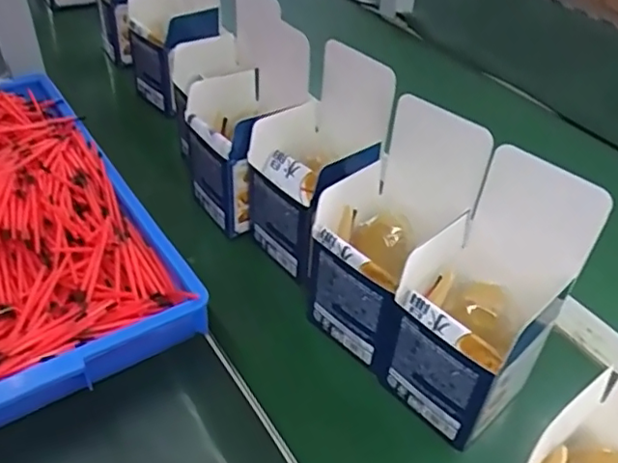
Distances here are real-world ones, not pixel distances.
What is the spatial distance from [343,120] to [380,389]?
250 millimetres

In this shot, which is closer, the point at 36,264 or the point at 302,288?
the point at 36,264

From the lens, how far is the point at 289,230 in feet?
1.663

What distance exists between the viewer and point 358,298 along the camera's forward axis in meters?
0.436

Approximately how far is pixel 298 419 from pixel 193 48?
0.392 m

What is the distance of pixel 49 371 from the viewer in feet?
1.266

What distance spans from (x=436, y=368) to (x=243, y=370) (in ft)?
0.629

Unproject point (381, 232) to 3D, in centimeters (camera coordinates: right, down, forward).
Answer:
(5.7, 0.1, 46.4)

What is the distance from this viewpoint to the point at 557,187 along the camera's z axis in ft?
1.206

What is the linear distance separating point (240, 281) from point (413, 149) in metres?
0.211

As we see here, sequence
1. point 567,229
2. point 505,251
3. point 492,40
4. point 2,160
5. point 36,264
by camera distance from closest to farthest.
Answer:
point 567,229, point 505,251, point 36,264, point 2,160, point 492,40

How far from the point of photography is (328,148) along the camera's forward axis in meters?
0.575

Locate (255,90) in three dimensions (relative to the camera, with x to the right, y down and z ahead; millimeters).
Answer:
(-54, -142, 594)

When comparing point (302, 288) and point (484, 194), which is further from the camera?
point (302, 288)

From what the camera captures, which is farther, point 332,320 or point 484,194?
point 332,320

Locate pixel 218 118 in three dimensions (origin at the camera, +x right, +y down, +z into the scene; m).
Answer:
(-0.090, -0.113, 0.592)

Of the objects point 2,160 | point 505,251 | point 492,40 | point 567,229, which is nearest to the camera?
point 567,229

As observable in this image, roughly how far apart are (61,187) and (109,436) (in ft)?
0.665

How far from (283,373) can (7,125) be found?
1.101 ft

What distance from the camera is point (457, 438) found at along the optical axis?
416mm

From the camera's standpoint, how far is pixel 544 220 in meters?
0.390

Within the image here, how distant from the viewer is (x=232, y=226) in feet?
1.851

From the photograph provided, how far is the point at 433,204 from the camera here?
0.520 m
